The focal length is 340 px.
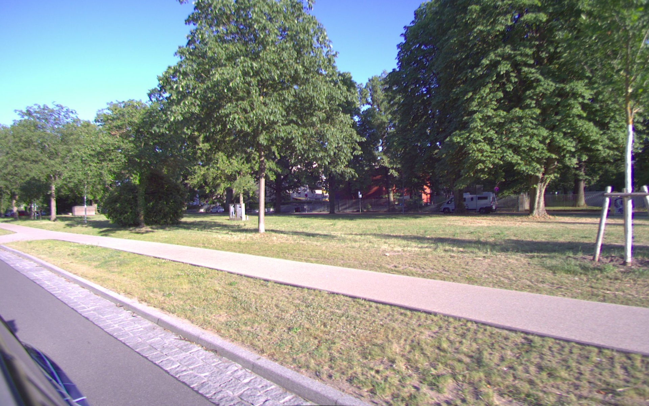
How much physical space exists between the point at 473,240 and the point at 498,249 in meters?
2.16

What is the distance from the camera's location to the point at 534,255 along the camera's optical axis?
7146mm

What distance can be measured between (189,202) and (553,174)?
890 inches

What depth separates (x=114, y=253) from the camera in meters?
9.82

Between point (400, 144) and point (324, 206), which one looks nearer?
point (400, 144)

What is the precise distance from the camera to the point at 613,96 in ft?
20.7

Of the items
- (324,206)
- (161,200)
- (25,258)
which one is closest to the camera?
(25,258)

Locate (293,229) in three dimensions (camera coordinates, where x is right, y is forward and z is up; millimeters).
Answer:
(-1279, 16757, -1334)

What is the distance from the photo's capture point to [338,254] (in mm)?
8319

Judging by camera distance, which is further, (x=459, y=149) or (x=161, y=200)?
(x=161, y=200)

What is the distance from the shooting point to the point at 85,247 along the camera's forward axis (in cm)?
1202

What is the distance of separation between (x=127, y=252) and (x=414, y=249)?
830cm

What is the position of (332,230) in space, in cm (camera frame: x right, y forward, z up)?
(63, 1628, -134)

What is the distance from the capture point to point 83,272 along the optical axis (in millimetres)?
7518

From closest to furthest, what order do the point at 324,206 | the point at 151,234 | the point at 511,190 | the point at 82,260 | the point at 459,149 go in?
the point at 82,260, the point at 151,234, the point at 459,149, the point at 511,190, the point at 324,206

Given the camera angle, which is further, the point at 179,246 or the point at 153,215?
the point at 153,215

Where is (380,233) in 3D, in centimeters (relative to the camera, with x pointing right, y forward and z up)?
(241, 1343, -124)

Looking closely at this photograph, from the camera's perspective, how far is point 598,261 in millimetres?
5920

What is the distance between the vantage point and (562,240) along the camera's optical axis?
10.1 meters

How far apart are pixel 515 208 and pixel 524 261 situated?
4498 centimetres

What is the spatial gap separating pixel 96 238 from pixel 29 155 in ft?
65.4

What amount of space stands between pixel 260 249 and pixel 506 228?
34.8ft

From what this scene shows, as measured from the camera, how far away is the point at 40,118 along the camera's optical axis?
30805 millimetres
